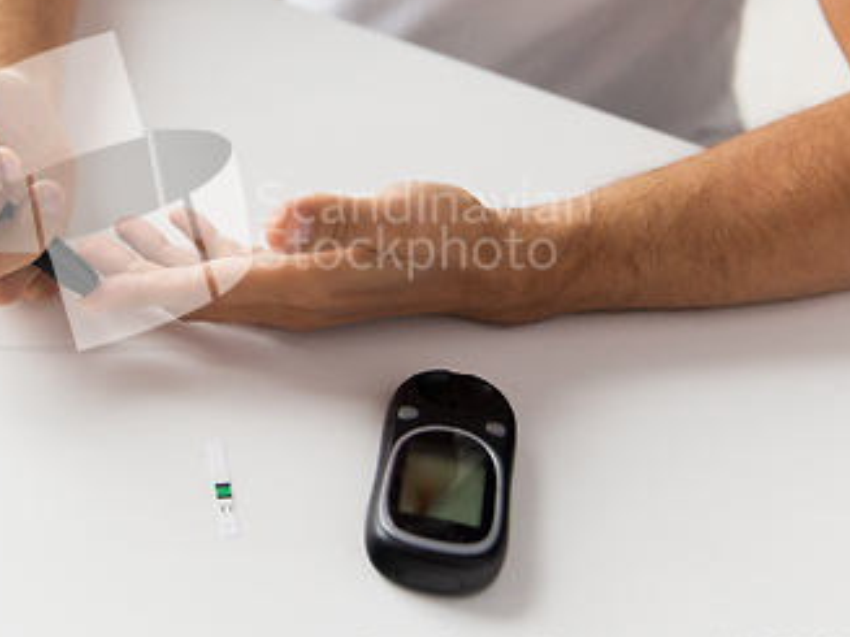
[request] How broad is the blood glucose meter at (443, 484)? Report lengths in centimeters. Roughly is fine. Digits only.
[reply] 5
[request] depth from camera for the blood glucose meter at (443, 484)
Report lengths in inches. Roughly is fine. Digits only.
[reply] 23
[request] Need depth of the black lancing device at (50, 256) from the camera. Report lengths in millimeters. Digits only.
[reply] 658
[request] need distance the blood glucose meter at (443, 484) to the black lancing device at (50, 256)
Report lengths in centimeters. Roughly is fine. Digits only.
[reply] 20
